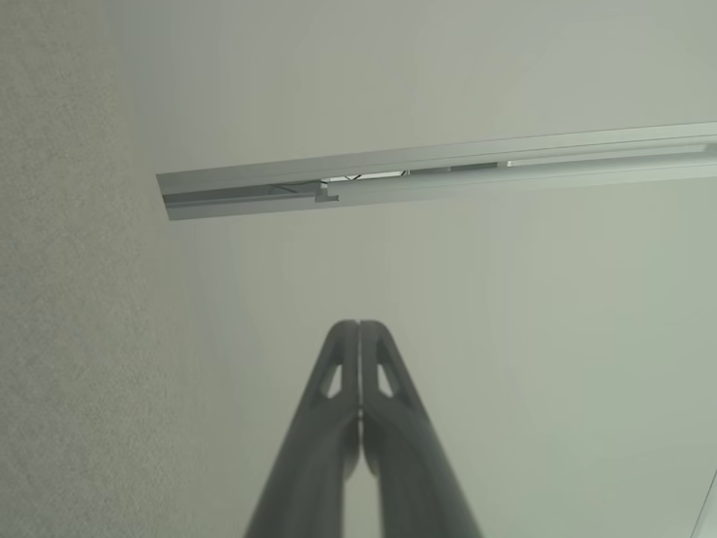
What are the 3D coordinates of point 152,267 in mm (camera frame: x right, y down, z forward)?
(-142, -1, 332)

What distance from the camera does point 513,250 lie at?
0.763 metres

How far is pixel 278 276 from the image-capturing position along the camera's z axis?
0.772 meters

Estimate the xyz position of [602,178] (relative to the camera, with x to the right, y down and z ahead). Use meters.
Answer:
(0.365, -0.135, 0.709)

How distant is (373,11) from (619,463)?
956 mm

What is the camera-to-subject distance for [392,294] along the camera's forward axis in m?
0.788

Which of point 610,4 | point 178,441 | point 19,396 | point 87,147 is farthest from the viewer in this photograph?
point 610,4

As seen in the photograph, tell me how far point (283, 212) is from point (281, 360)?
26.4 centimetres

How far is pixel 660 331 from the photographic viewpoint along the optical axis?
0.828 m

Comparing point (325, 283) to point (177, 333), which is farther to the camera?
point (325, 283)

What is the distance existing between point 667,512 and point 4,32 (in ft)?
4.391

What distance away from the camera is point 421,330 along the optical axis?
2.675 feet

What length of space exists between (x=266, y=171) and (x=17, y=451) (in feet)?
1.828

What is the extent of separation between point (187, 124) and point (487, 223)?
0.462m

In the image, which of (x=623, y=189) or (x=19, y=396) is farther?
(x=623, y=189)

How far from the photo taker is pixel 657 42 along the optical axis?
2.101 ft

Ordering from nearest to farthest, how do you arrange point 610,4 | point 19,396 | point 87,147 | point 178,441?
point 19,396 → point 87,147 → point 178,441 → point 610,4

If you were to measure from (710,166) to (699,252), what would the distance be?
0.502ft

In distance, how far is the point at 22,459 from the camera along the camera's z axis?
188 mm

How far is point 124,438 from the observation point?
10.37 inches

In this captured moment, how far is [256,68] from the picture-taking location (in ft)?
2.114

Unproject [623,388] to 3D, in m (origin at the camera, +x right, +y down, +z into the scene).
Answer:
(0.505, 0.226, 0.874)

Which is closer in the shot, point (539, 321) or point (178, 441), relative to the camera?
point (178, 441)
